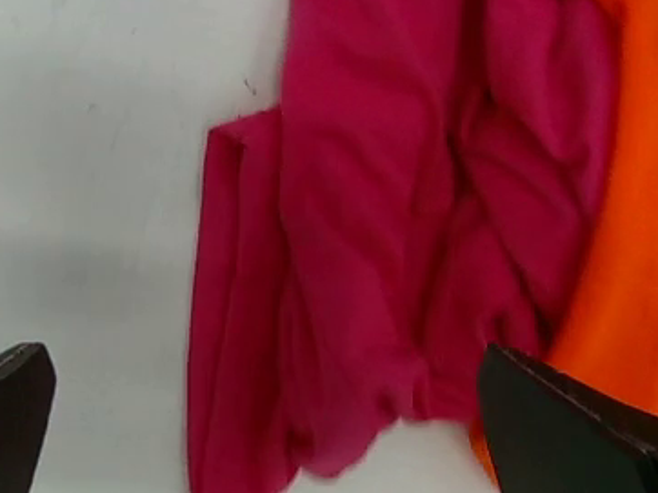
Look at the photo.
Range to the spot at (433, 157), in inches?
9.8 inches.
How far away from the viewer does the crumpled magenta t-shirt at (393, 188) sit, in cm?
24.0 centimeters.
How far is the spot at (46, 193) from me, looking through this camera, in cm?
20.2 centimeters.
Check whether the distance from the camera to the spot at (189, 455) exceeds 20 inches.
Nope.
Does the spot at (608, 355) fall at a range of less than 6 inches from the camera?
Nope.
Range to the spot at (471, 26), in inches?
9.7 inches.
